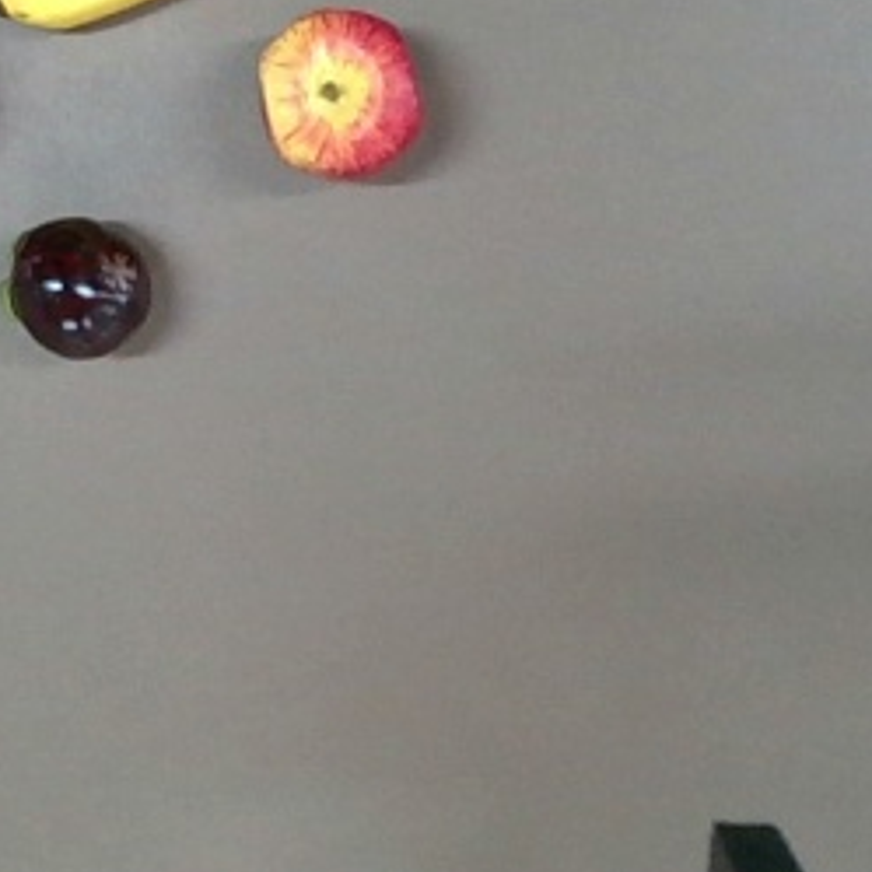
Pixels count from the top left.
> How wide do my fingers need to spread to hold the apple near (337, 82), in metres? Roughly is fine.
roughly 0.06 m
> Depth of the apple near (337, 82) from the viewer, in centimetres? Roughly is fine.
roughly 54 cm
